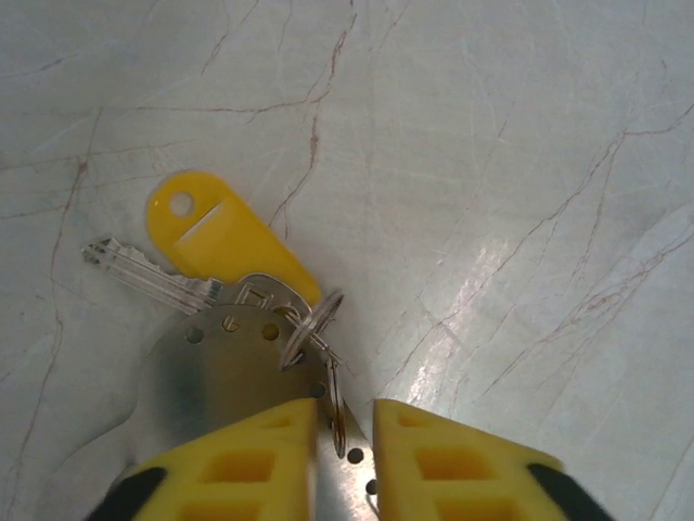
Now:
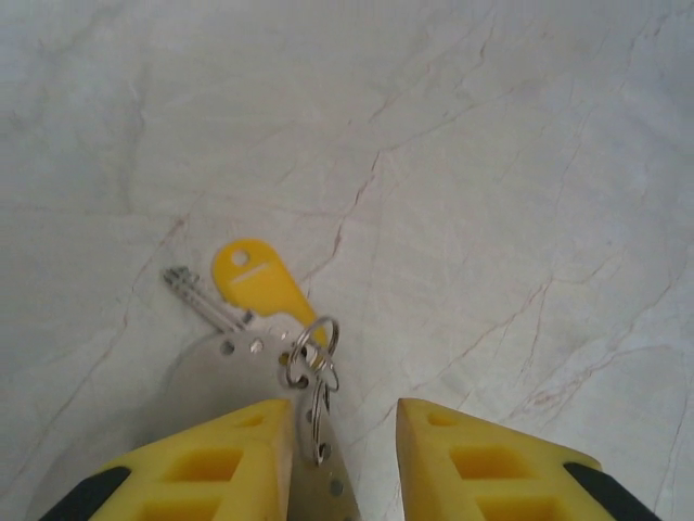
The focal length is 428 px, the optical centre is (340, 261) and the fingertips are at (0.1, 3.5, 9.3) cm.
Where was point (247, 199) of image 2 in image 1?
[168, 104]
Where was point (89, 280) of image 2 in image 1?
out of view
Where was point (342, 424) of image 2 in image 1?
[354, 383]
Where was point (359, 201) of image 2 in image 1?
[337, 68]
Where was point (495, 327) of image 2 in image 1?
[541, 222]
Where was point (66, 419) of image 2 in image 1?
[36, 447]
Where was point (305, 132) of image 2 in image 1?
out of view
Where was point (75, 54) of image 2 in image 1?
out of view
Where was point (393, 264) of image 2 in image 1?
[397, 161]
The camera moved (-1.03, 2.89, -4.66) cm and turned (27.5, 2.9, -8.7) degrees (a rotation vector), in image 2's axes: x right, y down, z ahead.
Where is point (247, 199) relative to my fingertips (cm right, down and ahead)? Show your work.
Same point in image 1: (168, 104)
Lens distortion: small
Corrected for the turn = (168, 104) rotated by (-27.5, -2.9, 8.7) degrees = (164, 290)
Disparity in y = 290 - 199 = 91 px
Pixels from centre = 290 - 261 = 29 px
Depth = (focal length · move down - pixels from centre · move ahead) / disparity = (428 · 2.89 - 29 · (-4.66)) / 91 = (1236.92 - (-135.14)) / 91 = 1372.06 / 91 = 15.1 cm
Right of the camera = (x - centre x) · depth / focal length = (247 - 340) · 15.1 / 428 = -3.3 cm
Down from the camera = (y - centre y) · depth / focal length = (199 - 261) · 15.1 / 428 = -2.2 cm
From the fingertips = (right, down, depth) - fingertips = (-3.3, -2.2, 15.1) - (0.1, 3.5, 9.3) = (-3.4, -5.7, 5.8) cm
Is that point where the fingertips would close? no
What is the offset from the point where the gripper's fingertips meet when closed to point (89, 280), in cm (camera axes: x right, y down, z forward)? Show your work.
Same point in image 1: out of view, so can't triangulate
Estimated depth ≈ 12.8 cm
Right of the camera = (x - centre x) · depth / focal length = (89 - 340) · 12.8 / 428 = -7.5 cm
Down from the camera = (y - centre y) · depth / focal length = (280 - 261) · 12.8 / 428 = 0.6 cm
From the fingertips = (right, down, depth) - fingertips = (-7.5, 0.6, 12.8) - (0.1, 3.5, 9.3) = (-7.6, -2.9, 3.5) cm
Is that point where the fingertips would close? no
